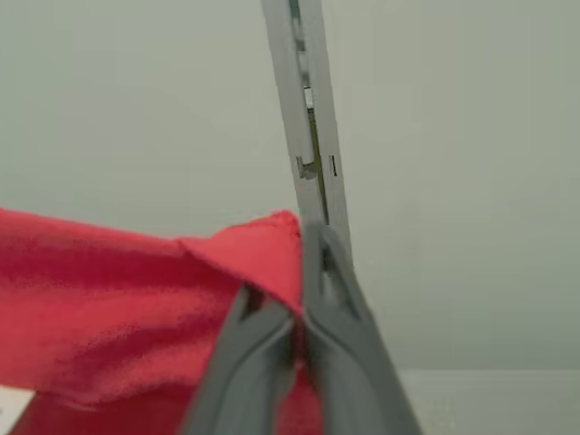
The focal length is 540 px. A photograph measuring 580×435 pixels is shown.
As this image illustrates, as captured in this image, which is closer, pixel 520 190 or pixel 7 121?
pixel 520 190

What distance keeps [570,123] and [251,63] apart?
1.437 ft

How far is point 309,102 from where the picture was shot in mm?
764

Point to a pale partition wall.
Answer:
[564,81]

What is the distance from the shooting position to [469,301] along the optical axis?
0.848m

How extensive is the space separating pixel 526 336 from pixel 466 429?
1.464 ft

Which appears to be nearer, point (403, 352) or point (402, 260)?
point (402, 260)

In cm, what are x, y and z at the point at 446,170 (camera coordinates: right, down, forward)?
(22.3, -6.7, 76.6)

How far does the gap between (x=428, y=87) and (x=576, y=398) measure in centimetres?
41.8

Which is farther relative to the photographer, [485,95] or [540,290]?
[540,290]

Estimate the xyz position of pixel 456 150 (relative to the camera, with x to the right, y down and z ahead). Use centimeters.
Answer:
(23.3, -9.3, 75.0)

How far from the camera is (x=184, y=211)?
879 mm

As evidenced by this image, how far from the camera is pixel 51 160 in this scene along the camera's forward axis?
2.884 feet

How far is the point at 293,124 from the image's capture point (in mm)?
783

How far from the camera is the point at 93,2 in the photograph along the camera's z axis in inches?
29.81

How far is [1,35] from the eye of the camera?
2.624ft

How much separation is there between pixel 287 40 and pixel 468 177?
319 millimetres

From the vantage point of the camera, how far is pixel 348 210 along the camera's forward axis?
2.690 ft
